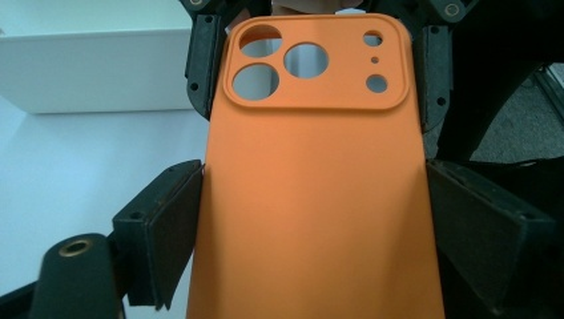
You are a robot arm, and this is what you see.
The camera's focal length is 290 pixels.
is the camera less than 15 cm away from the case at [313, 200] yes
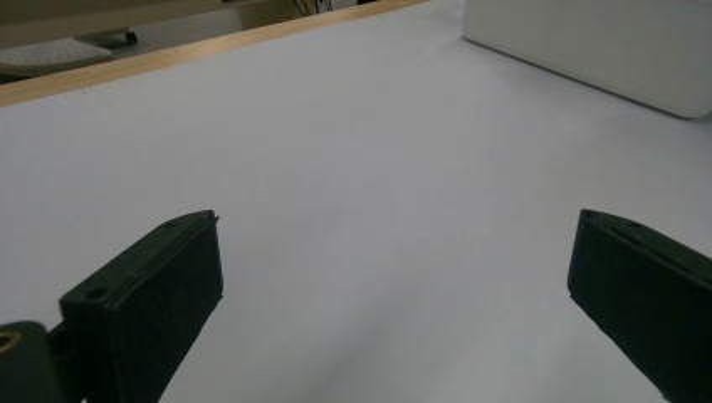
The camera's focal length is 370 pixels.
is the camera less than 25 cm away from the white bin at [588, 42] no
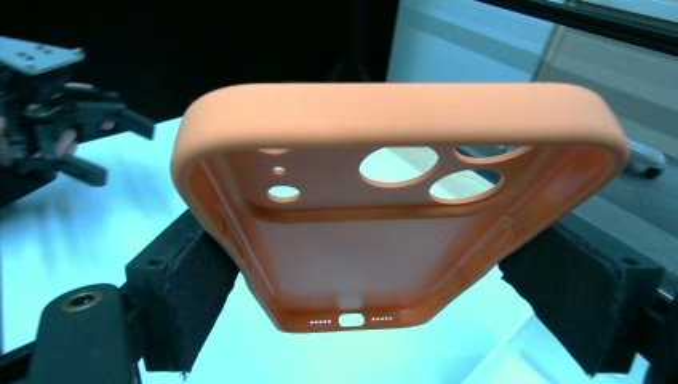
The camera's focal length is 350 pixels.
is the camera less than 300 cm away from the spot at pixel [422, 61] yes
